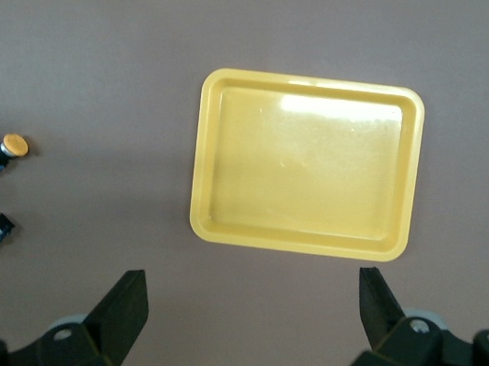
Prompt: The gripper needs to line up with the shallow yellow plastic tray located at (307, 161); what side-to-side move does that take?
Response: right: 2.4 inches

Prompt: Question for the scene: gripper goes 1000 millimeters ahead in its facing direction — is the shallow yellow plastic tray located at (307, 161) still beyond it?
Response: no

